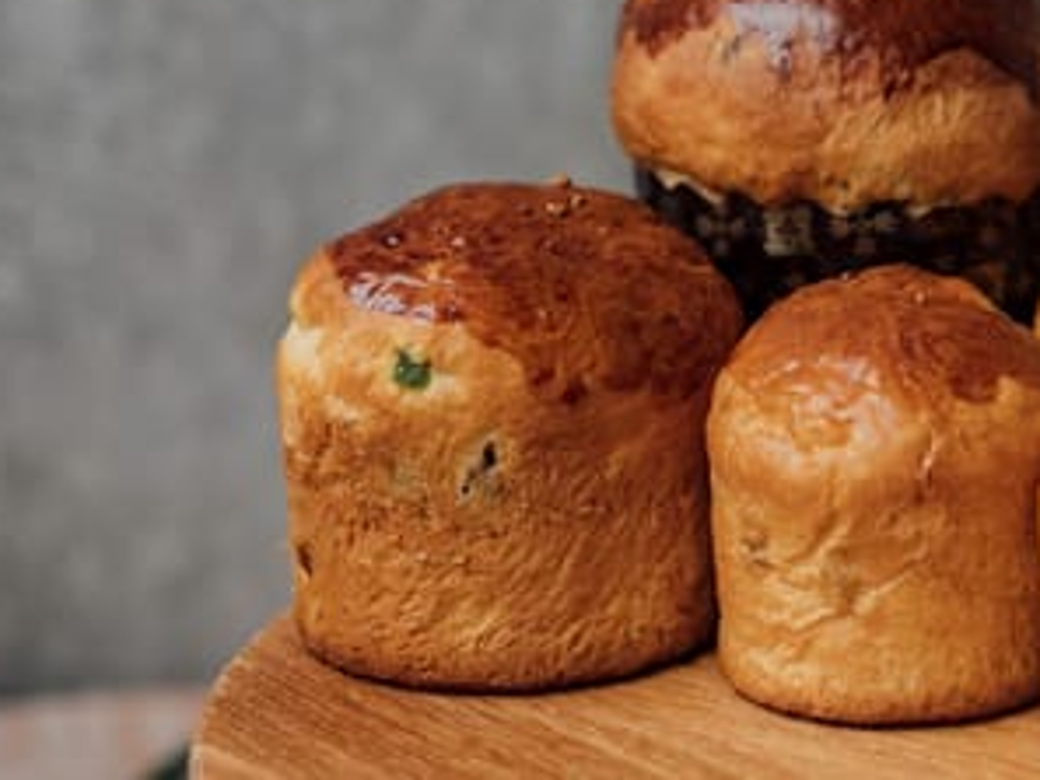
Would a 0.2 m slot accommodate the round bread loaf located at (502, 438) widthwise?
yes

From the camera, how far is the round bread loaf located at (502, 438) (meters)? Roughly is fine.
The round bread loaf located at (502, 438) sits about 0.77 m away.

